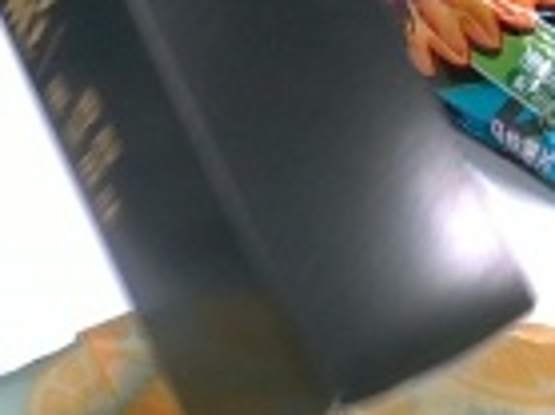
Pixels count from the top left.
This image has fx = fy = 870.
1. Does the camera see pixel <345, 21> from a shorter distance than pixel <429, 25>? (yes/no)
yes
2. Estimate how far from the lens pixel <373, 117> is.
~15.6 cm
3. Depth-wise, pixel <217, 69> or pixel <65, 117>: which comes first?
pixel <217, 69>
4. For this image, determine the depth of pixel <85, 45>.
~15.9 cm
